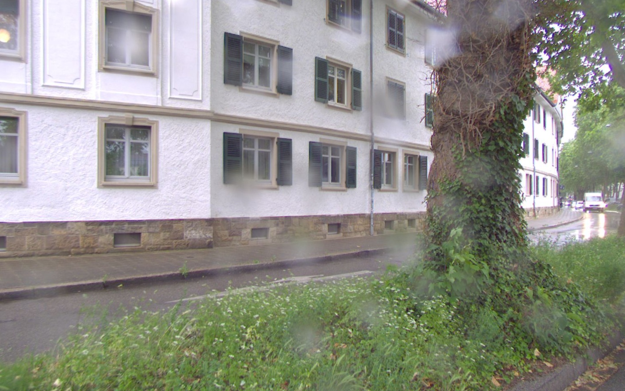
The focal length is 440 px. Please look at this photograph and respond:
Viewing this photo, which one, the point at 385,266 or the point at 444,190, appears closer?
the point at 444,190

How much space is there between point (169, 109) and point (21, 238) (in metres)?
4.84

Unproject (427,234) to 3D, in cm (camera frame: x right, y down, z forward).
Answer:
(130, 42, 506)

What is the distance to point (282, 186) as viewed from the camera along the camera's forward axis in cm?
1464

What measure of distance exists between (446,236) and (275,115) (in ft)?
34.1

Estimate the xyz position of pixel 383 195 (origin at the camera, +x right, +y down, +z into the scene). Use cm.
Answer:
(296, 0, 1854)

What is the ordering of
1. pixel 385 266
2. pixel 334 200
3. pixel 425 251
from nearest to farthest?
1. pixel 425 251
2. pixel 385 266
3. pixel 334 200

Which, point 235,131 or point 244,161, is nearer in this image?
point 235,131

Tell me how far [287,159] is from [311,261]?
4377 mm

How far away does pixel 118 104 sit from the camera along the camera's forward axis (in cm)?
1150

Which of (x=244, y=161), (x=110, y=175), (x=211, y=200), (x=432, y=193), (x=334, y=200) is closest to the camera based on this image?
(x=432, y=193)

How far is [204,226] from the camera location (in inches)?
494

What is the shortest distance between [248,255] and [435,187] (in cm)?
714

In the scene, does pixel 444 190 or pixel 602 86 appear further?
pixel 602 86

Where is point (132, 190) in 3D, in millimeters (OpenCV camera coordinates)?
(-4889, -136, 11759)

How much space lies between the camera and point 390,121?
1878 centimetres

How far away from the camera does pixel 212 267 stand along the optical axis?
9.58 metres

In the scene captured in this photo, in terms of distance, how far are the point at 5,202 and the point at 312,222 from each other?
9003 mm

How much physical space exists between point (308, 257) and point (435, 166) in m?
6.80

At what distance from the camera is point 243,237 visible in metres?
13.6

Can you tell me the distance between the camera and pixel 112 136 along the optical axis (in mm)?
12048

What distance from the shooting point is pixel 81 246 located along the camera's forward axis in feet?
36.4

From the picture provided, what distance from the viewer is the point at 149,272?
8.88 meters
